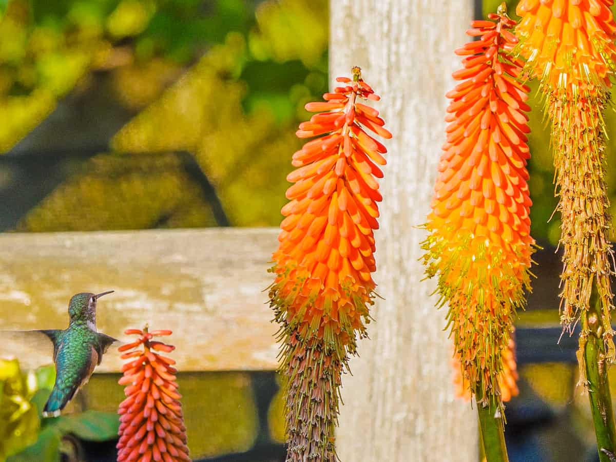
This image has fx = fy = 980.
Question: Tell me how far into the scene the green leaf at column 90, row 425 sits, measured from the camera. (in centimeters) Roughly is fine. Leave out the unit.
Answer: 65

